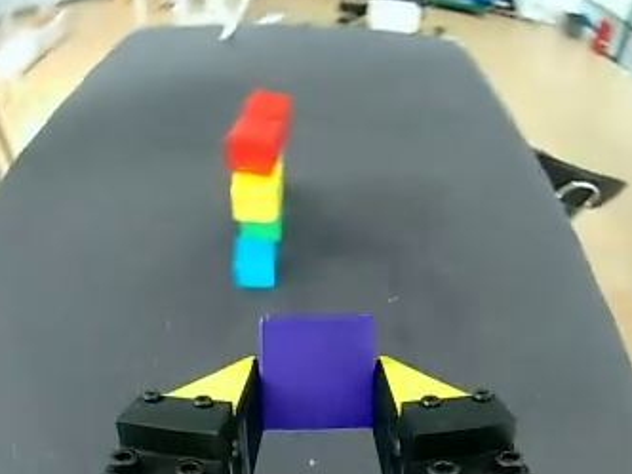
depth of the red cubes: 26.1 cm
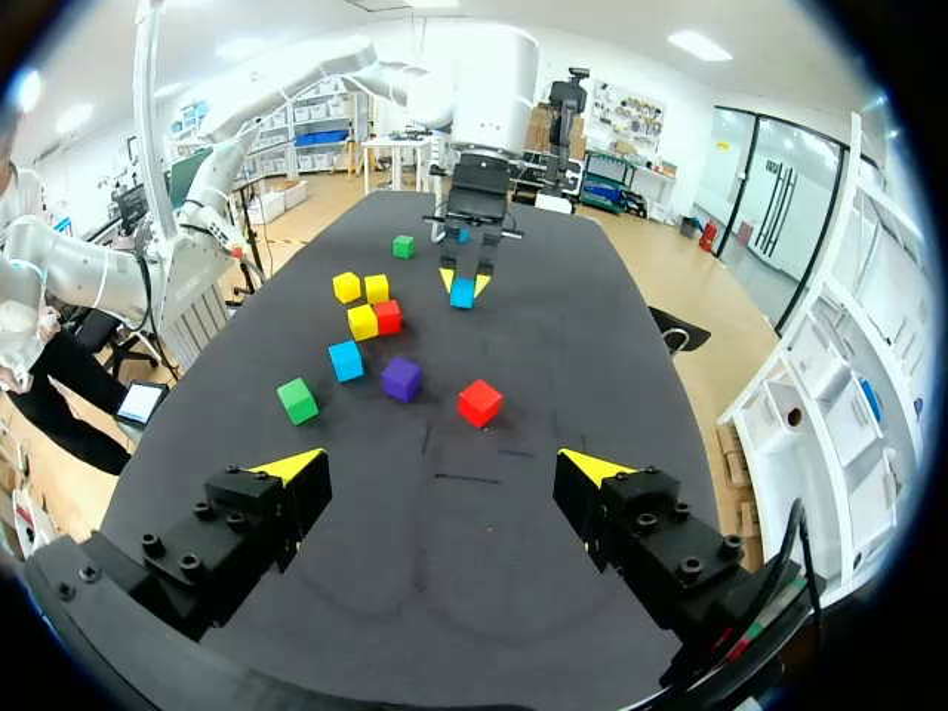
depth of the red cube: 29.1 cm
